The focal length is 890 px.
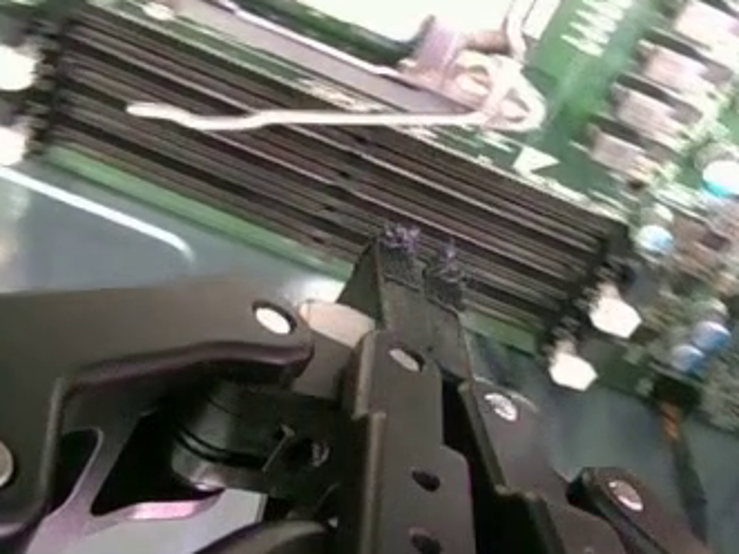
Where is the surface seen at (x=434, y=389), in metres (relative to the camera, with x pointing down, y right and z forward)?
(0.015, 0.008, 0.113)

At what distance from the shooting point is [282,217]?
0.732ft

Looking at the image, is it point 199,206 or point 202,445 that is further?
point 199,206

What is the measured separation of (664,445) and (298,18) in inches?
5.63

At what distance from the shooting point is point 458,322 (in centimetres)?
14.3

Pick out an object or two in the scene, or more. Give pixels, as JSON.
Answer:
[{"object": "thin wire locking lever", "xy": [309, 115]}]

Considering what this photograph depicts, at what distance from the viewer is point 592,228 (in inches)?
8.22

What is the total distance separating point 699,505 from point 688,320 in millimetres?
46

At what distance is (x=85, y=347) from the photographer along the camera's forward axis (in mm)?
88

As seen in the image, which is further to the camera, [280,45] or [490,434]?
[280,45]

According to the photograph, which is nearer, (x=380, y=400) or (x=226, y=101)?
(x=380, y=400)

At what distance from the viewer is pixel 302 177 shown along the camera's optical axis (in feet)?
0.70

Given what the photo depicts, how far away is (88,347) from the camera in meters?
0.09

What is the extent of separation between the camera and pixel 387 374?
0.11m

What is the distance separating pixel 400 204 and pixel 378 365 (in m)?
0.11

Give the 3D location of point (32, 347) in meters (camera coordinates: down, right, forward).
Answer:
(0.007, -0.033, 0.084)

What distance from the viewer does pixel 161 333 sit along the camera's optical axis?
0.10 m

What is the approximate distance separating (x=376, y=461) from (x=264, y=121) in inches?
5.21
